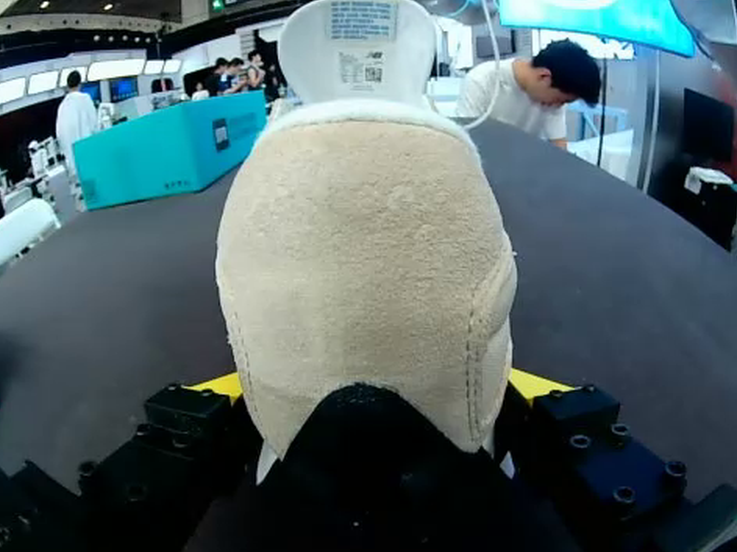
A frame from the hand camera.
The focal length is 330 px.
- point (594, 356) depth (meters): 0.142
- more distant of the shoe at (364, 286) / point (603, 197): point (603, 197)
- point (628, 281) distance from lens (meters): 0.188
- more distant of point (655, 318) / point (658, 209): point (658, 209)
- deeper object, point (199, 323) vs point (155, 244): point (155, 244)
